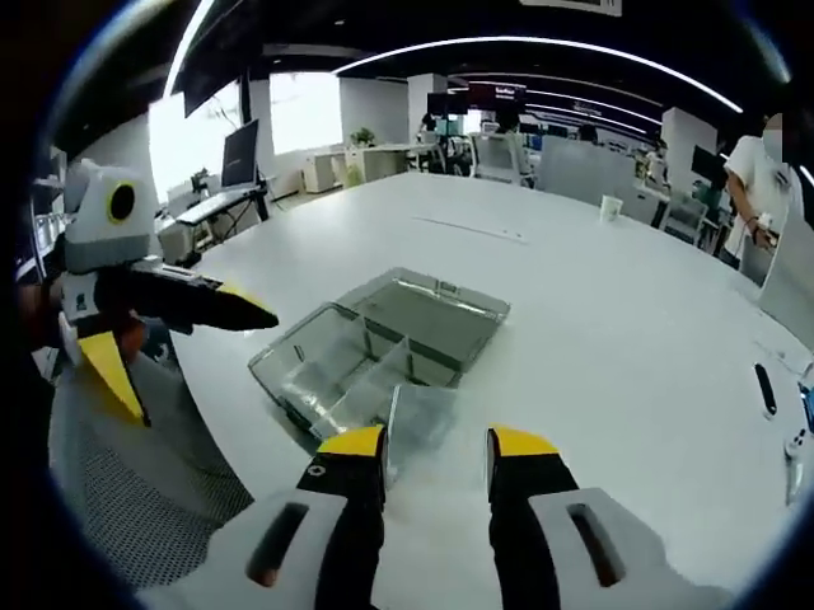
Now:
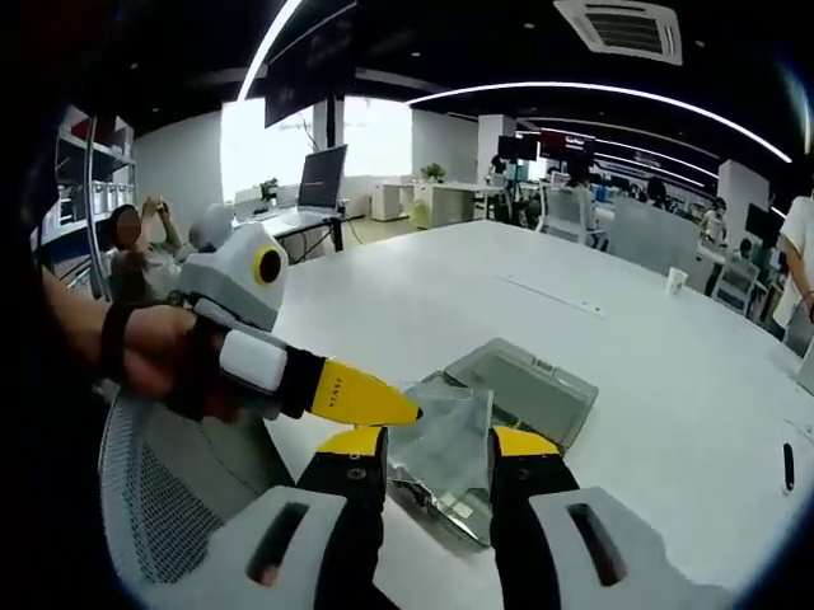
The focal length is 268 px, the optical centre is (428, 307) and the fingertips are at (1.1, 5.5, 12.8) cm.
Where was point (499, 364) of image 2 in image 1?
[399, 291]
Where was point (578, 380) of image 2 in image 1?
[485, 297]
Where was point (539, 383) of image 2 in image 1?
[442, 305]
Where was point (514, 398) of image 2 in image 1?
[413, 322]
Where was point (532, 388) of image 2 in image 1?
[434, 311]
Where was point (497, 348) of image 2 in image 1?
[397, 276]
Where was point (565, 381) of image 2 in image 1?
[470, 300]
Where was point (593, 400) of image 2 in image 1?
[503, 317]
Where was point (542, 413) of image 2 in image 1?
[444, 334]
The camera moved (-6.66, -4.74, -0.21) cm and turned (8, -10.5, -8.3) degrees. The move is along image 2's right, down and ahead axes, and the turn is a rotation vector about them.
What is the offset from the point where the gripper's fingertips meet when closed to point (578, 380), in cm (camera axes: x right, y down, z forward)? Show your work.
Same point in image 1: (485, 297)
Lens distortion: too large to triangulate
Estimated depth ~ 29.4 cm
Right of the camera ~ 19.0 cm
Down from the camera ~ 9.3 cm
From the fingertips = (right, down, depth) - fingertips = (19.0, 9.3, 29.4) - (1.1, 5.5, 12.8) = (17.9, 3.8, 16.6) cm
Between the fingers? no
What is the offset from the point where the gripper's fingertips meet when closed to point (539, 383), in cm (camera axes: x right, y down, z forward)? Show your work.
Same point in image 1: (442, 305)
Lens distortion: too large to triangulate
Estimated depth ~ 30.2 cm
Right of the camera ~ 13.8 cm
Down from the camera ~ 9.4 cm
From the fingertips = (right, down, depth) - fingertips = (13.8, 9.4, 30.2) - (1.1, 5.5, 12.8) = (12.7, 3.9, 17.4) cm
Between the fingers? no
